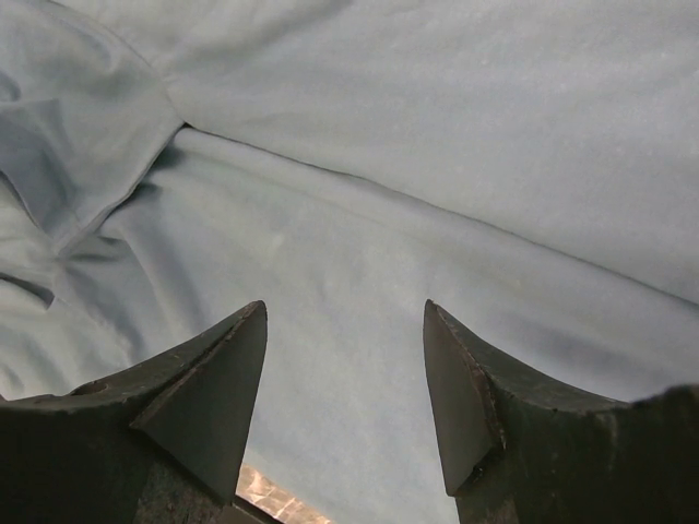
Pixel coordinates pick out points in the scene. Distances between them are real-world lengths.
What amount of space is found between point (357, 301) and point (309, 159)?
0.286 feet

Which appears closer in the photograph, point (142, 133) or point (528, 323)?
point (528, 323)

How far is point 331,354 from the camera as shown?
261 millimetres

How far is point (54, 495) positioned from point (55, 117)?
33.1 centimetres

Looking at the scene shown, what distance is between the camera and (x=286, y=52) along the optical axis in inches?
9.60

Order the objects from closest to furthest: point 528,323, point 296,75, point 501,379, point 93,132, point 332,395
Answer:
point 501,379, point 528,323, point 296,75, point 332,395, point 93,132

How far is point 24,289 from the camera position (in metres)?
0.34

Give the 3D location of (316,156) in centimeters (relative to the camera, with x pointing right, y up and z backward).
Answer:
(-2.4, 6.0, -24.7)

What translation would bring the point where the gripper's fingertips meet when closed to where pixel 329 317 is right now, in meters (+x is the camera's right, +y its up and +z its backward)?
(-0.012, -0.016, -0.109)

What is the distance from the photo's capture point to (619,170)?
19.9 centimetres

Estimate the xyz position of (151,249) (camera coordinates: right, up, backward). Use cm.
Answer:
(-14.3, 0.7, -29.4)

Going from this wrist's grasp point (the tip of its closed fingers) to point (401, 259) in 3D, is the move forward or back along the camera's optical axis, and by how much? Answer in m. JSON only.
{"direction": "forward", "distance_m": 0.090}

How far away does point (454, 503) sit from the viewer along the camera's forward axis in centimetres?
9.8

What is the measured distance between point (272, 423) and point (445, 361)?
0.685 ft

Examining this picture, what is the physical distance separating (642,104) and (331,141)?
15.3 centimetres

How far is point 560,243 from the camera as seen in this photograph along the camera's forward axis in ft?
0.69

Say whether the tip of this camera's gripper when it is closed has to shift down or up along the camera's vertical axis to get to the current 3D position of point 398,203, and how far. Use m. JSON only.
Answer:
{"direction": "up", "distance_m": 0.049}

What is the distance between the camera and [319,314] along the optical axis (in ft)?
0.85

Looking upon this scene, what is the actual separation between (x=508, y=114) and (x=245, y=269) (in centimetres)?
17.7

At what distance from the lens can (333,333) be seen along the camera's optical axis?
0.26 metres

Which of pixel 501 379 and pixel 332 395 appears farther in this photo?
pixel 332 395

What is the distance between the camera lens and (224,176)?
0.872ft

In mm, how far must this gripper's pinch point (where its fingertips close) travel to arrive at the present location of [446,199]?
106

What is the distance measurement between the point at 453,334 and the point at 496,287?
12.4 centimetres

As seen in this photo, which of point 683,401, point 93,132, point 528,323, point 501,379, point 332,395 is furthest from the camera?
point 93,132

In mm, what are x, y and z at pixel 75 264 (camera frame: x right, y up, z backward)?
(-214, -4, -321)

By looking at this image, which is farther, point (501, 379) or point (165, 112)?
point (165, 112)
